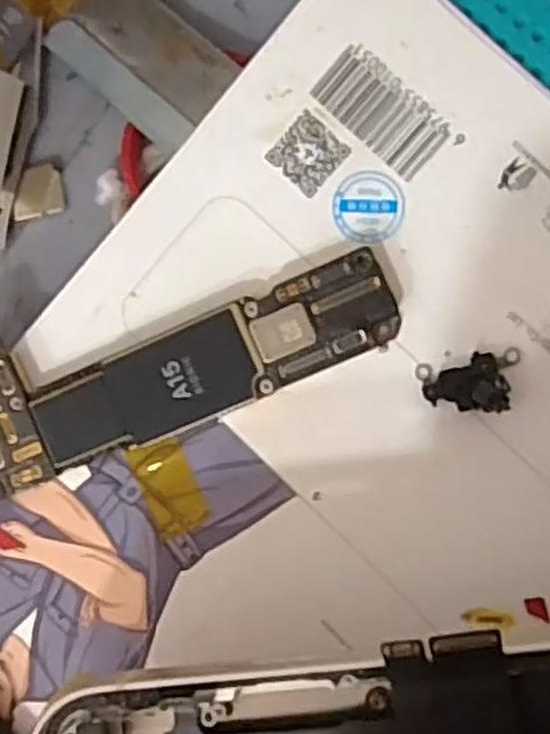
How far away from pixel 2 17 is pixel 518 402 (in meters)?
0.116

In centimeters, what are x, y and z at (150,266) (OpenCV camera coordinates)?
(-2.1, -1.7, 13.2)

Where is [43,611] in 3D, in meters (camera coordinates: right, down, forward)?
(-0.042, 0.044, 0.141)

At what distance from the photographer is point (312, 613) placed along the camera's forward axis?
13.2cm

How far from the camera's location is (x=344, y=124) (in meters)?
0.122

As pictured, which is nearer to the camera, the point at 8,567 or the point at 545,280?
the point at 545,280

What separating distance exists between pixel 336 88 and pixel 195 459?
0.066 m

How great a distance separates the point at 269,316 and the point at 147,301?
0.88 inches

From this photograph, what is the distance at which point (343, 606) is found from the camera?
13.1 centimetres

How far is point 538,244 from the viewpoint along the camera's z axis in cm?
12.0

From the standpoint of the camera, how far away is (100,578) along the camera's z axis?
0.454 feet

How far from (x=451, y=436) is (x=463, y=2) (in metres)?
0.069

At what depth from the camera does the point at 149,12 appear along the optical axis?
13.4 centimetres

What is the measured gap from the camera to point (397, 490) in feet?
0.422

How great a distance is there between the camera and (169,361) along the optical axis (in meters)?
0.127

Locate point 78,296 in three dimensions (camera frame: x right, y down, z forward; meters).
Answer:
(-0.034, -0.012, 0.134)

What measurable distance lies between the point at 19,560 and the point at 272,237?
0.074m

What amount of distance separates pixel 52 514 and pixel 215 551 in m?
0.030

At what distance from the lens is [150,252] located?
131 millimetres
